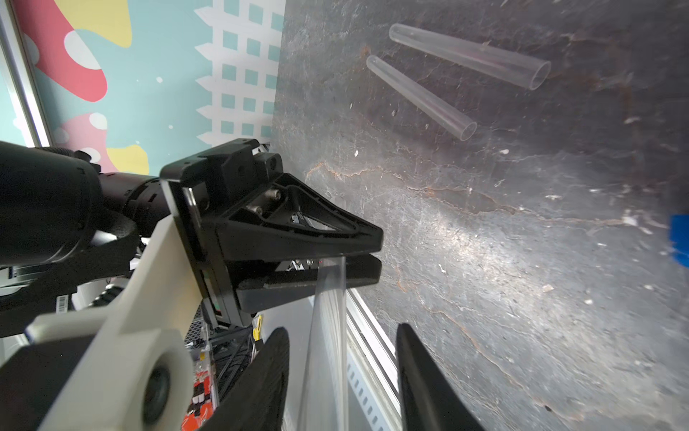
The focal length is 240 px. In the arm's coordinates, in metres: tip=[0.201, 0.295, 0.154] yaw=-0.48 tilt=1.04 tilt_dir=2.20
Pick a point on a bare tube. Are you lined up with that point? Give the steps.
Bare tube: at (525, 70)
Where the gripper would land, going straight down: (507, 277)
Gap right in the image ≈ 0.006 m
Gap up in the image ≈ 0.132 m
Image right, in the arm's axes = (cos(yaw), sin(yaw)) = (cos(-0.48), sin(-0.48)) = (0.887, -0.462)
Image up, in the arm's axes = (-sin(yaw), cos(yaw)) = (0.462, 0.887)
Move = gap right * image right + gap up * image up = 0.006 * (0.887, -0.462) + 0.132 * (0.462, 0.887) = (0.066, 0.114) m
Target = tip + move = (0.201, 0.295) + (0.066, 0.114) = (0.267, 0.409) m
Length of the move = sqrt(0.066^2 + 0.114^2) = 0.132 m
Lined up (within 0.02 m)? 0.132 >= 0.02, so no
